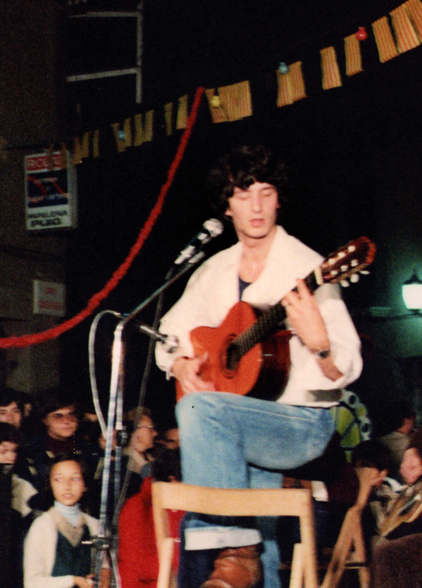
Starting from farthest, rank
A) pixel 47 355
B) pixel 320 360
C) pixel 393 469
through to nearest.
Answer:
pixel 47 355, pixel 393 469, pixel 320 360

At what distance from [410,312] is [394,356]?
7.0 inches

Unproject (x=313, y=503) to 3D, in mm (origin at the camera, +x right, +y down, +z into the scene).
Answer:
(343, 700, 2782)

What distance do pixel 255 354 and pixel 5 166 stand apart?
7.15ft

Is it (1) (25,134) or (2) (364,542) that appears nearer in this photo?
(2) (364,542)

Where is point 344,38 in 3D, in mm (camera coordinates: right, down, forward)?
(523, -998, 3230)

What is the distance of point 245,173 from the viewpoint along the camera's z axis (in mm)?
3118

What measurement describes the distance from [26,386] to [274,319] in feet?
6.48

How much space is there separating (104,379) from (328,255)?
1.63m

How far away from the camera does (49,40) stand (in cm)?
437

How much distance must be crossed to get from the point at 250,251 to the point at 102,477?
964mm

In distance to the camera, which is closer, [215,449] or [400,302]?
[215,449]

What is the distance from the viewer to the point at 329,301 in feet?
9.04

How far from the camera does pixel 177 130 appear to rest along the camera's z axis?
371 cm

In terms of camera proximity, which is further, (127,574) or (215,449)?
(127,574)

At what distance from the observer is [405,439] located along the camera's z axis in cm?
307

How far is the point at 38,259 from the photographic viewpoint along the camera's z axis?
13.5ft

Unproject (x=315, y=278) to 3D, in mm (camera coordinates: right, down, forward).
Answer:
(324, -49, 2564)

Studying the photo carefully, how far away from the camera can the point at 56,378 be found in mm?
4064

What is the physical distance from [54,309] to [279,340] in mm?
1766

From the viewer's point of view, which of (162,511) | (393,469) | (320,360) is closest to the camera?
(162,511)

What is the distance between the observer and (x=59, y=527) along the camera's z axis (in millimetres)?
3262

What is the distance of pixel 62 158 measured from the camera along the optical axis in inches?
161
